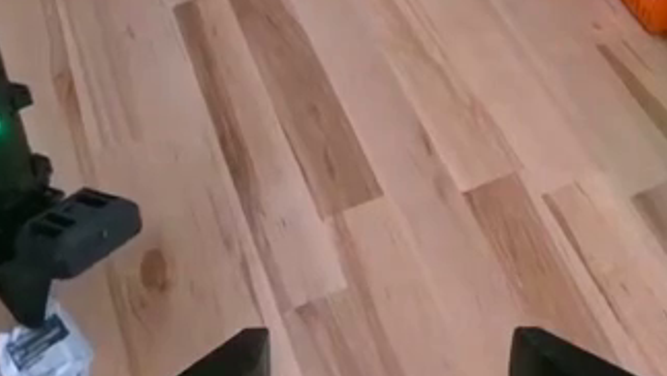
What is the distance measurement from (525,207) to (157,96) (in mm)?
271

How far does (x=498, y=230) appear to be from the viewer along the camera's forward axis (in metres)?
0.404

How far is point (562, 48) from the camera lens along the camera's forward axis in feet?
1.542

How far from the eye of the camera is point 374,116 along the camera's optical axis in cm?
46.0

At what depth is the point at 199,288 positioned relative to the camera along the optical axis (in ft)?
1.338

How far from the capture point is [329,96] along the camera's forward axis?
47.4cm

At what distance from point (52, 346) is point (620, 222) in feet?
1.145

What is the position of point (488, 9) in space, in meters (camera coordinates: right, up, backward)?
(0.113, 0.129, -0.497)

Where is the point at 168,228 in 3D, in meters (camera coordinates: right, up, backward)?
(-0.107, -0.026, -0.433)

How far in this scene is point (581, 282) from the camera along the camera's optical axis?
0.381 meters

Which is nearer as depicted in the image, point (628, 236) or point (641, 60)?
point (628, 236)

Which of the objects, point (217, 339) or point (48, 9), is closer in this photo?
point (217, 339)

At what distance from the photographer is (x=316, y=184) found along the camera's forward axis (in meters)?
0.436

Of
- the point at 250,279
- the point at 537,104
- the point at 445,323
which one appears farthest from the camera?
the point at 537,104

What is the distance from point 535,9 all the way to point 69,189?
353 millimetres

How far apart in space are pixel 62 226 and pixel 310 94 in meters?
0.201

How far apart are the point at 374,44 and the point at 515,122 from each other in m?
0.119

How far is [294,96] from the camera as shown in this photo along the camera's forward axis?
0.478 metres

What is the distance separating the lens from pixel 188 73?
0.500 metres

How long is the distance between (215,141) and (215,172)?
26 mm

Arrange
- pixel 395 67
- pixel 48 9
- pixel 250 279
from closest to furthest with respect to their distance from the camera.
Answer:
pixel 250 279 < pixel 395 67 < pixel 48 9

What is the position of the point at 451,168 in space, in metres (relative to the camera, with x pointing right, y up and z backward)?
(0.075, 0.012, -0.431)

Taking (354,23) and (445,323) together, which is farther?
(354,23)
